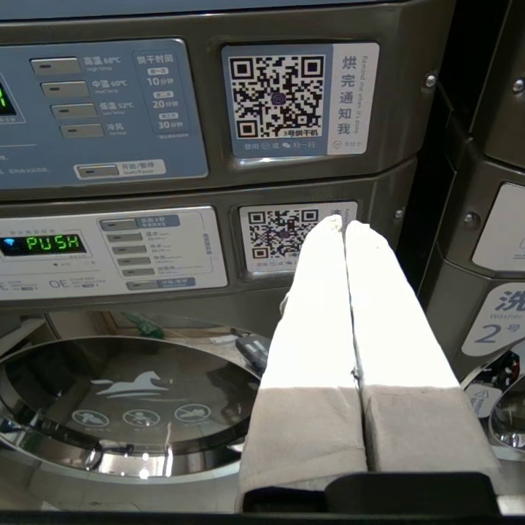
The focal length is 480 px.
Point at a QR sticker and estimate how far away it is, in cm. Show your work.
Pixel: (278, 82)
Edge pixels: (232, 97), (324, 95)
Size in pixels = sqrt((324 - 232)^2 + (97 - 95)^2) = 92 px
Physical size: about 6.1 cm
Depth = focal length * physical size / size in pixels = 480 * 6.1 / 92 = 31.8 cm
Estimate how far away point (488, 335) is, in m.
0.569
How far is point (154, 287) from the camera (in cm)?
45.2
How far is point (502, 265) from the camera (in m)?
0.472
